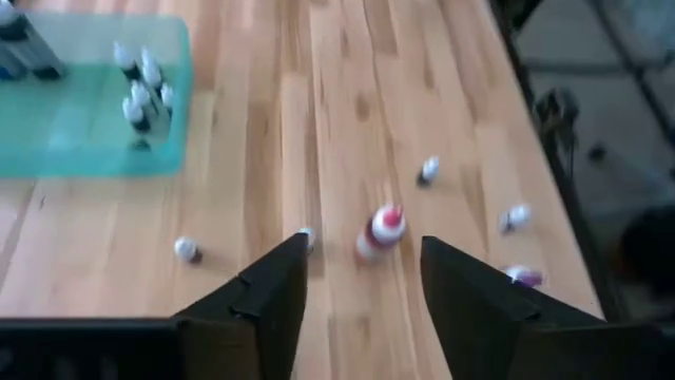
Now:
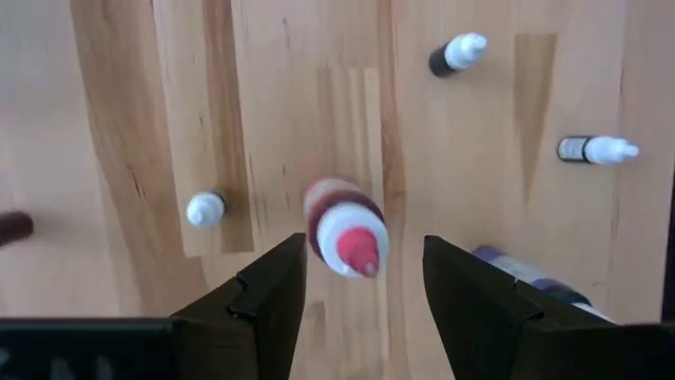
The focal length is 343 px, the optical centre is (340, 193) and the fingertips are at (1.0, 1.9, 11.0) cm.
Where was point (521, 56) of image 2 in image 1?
[464, 177]
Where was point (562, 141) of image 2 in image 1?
[499, 219]
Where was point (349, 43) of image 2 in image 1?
[374, 172]
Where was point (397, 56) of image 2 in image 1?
[399, 179]
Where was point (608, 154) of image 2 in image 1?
[518, 215]
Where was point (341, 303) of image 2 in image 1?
[379, 317]
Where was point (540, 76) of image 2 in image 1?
[476, 185]
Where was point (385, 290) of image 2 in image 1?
[408, 311]
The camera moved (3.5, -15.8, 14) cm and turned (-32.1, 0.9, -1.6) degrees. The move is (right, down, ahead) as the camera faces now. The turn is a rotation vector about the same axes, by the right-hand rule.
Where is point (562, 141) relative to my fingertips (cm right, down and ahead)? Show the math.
In image 1: (499, 219)
Lens distortion: small
Corrected for the turn = (499, 219) rotated by (32.1, -0.9, 1.6) degrees = (513, 18)
Disparity in y = 18 - 141 = -123 px
Pixels from centre = 18 - 193 = -175 px
Depth = (focal length * move down - pixels from centre * move ahead) / disparity = (343 * (-15.8) - (-175) * 14) / (-123) = (-5419.4 - (-2450)) / (-123) = -2969.4 / (-123) = 24.1 cm
Right of the camera ~ 15.8 cm
Down from the camera ~ -3.7 cm
From the fingertips = (right, down, depth) - fingertips = (15.8, -3.7, 24.1) - (1.0, 1.9, 11.0) = (14.8, -5.6, 13.1) cm
Would the fingertips close on that exact spot? no
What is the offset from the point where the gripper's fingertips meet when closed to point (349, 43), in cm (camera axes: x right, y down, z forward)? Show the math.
In image 1: (374, 172)
Lens distortion: small
Corrected for the turn = (374, 172) rotated by (32.1, -0.9, 1.6) degrees = (379, -51)
Disparity in y = -51 - 43 = -94 px
Pixels from centre = -51 - 193 = -244 px
Depth = (focal length * move down - pixels from centre * move ahead) / disparity = (343 * (-15.8) - (-244) * 14) / (-94) = (-5419.4 - (-3416)) / (-94) = -2003.4 / (-94) = 21.3 cm
Right of the camera = (x - centre x) * depth / focal length = (349 - 340) * 21.3 / 343 = 0.6 cm
Down from the camera = (y - centre y) * depth / focal length = (43 - 193) * 21.3 / 343 = -9.3 cm
From the fingertips = (right, down, depth) - fingertips = (0.6, -9.3, 21.3) - (1.0, 1.9, 11.0) = (-0.4, -11.2, 10.3) cm
Would the fingertips close on that exact spot? no
